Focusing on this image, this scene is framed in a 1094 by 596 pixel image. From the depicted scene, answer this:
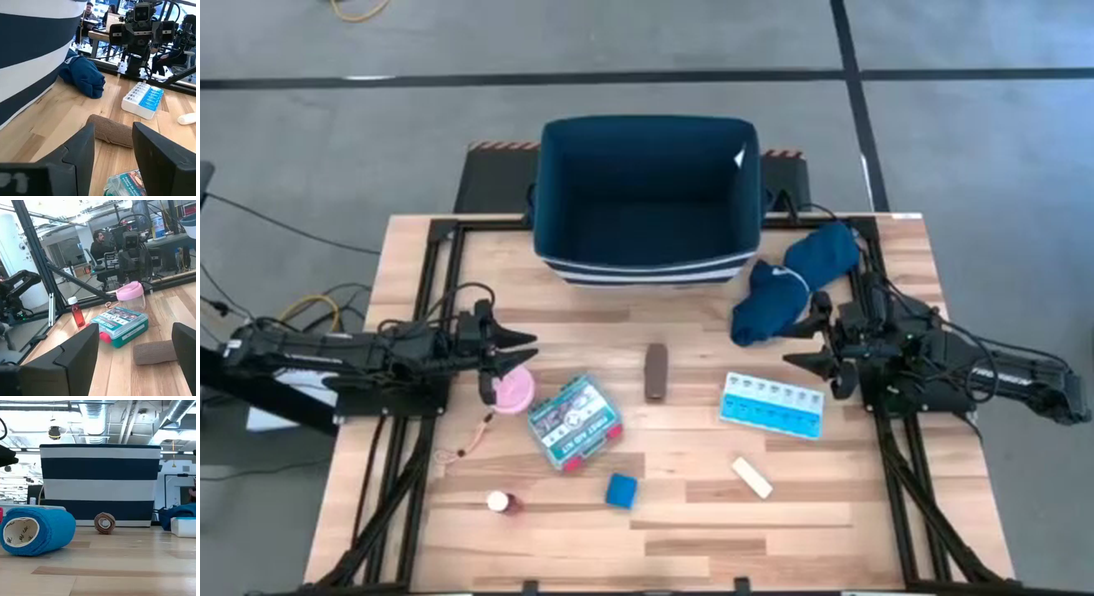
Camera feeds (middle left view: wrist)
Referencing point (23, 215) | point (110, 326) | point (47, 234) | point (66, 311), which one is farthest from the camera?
point (47, 234)

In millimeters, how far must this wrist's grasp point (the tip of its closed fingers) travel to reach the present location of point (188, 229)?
319

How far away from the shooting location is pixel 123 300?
0.564m

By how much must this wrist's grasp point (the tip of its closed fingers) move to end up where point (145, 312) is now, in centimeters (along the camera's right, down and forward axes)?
(13.6, 2.9, 46.9)

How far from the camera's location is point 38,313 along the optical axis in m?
0.921

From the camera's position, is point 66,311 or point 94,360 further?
point 66,311

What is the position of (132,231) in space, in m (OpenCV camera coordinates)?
(0.113, -0.215, 0.567)

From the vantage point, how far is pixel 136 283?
0.591 m

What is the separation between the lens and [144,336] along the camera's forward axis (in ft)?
1.474

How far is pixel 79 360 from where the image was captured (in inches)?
2.78

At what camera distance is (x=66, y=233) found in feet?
14.908

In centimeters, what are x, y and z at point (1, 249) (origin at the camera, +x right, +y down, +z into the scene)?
(-186.4, -95.4, 368.5)

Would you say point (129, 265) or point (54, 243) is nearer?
point (129, 265)

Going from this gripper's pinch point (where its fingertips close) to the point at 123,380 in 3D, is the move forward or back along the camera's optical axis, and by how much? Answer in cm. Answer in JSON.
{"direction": "forward", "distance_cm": 22.6}

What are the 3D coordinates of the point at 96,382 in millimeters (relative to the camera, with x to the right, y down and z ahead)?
(-3, 170, 357)

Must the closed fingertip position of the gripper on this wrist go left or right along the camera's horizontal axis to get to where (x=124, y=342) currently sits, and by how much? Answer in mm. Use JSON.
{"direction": "right", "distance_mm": 43}

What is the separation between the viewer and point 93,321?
52.7 cm

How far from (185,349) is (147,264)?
0.519 metres

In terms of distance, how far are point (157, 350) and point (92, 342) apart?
283 mm

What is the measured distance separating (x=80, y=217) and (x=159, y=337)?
4580 millimetres

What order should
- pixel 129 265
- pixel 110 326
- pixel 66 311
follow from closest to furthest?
pixel 110 326 < pixel 129 265 < pixel 66 311

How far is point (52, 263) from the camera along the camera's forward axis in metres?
0.814

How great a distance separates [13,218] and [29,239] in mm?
3468

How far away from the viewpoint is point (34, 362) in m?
0.064

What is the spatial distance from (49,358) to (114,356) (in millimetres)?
373

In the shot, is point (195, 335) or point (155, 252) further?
point (155, 252)

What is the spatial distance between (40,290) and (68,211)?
6.832 feet
